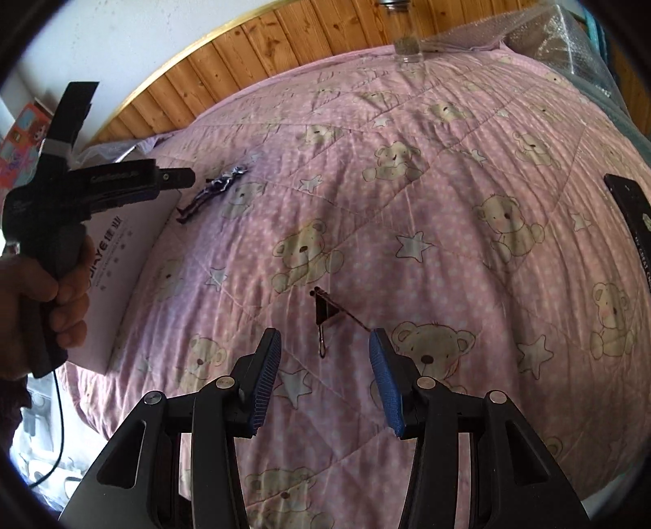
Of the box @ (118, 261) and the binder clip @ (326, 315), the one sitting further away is the box.
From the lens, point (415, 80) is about 310 mm away.
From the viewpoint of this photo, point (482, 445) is 52 mm away.
